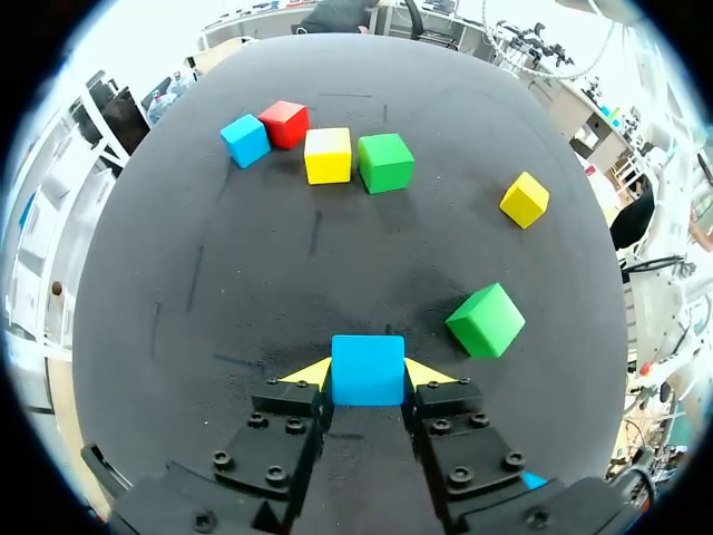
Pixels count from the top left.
**Question:** Depth check: which is nearer the camera, the surface at (x=319, y=173) or the blue cube seen at (x=367, y=369)?
**Answer:** blue cube seen at (x=367, y=369)

**Question:** am i right that the surface at (x=445, y=279) is further from camera than the green cube seen at (x=486, y=319)
(yes/no)
**Answer:** yes

**Question:** How far from the camera would you say the surface at (x=247, y=174) is? (in cm) Leave out the unit.
**Answer:** 16.0

**Question:** Can you tell me whether the surface at (x=431, y=396) or the surface at (x=335, y=314) is closer to the camera?
**Answer:** surface at (x=431, y=396)

